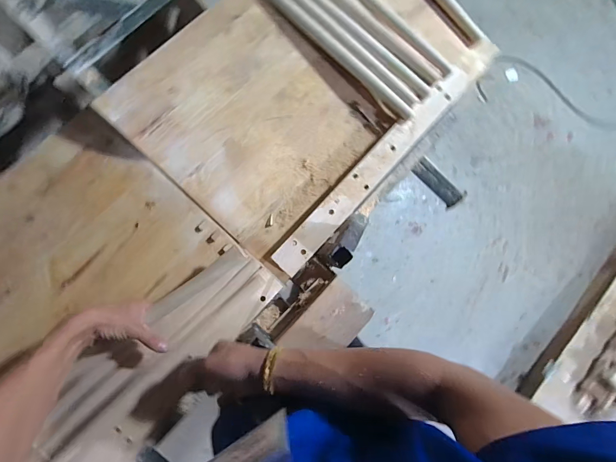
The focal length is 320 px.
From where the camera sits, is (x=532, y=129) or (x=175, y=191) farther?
(x=532, y=129)

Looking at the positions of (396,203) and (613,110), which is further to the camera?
(613,110)

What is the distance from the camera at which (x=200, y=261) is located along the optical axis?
555 millimetres

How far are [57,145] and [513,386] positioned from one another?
167.0cm

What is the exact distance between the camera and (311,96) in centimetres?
60.8

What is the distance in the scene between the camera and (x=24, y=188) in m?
0.52

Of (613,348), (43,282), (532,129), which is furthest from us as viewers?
(532,129)

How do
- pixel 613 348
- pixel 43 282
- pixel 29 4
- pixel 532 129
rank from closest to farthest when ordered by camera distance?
pixel 29 4 < pixel 43 282 < pixel 613 348 < pixel 532 129

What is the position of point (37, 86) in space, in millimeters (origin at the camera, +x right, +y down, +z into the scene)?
(-461, -246, 546)

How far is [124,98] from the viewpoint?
1.803 ft

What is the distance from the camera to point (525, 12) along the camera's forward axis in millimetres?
1685

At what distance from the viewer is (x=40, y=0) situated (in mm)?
445

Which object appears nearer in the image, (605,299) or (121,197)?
(121,197)

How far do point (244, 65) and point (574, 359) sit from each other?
1568mm

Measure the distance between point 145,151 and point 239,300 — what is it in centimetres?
30.4

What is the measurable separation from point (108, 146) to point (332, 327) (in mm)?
491

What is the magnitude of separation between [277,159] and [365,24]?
0.30 metres

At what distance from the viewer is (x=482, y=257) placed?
1.41 m

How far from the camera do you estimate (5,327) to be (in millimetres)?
501

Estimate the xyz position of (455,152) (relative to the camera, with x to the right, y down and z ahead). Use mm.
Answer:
(686, -365, 1493)

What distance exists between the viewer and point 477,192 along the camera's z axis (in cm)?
140.8

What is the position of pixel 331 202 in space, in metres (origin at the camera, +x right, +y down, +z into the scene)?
(0.040, -0.050, 0.559)

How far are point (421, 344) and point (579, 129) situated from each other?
1272mm
